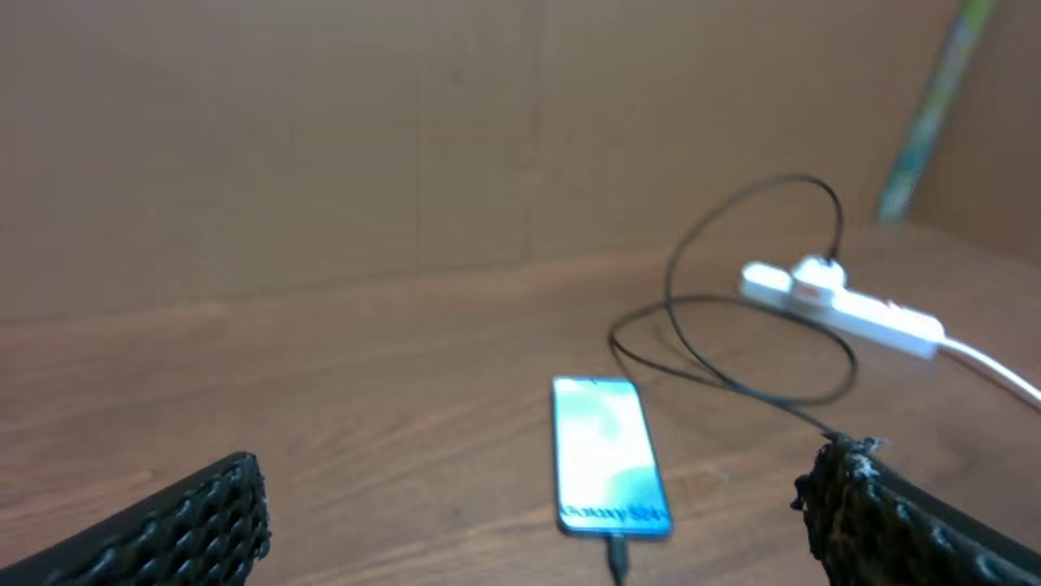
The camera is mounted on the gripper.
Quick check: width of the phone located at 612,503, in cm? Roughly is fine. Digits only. 8
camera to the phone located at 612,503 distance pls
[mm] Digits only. 361
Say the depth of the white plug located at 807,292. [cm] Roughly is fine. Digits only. 59
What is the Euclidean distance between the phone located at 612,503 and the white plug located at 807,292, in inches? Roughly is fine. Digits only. 15
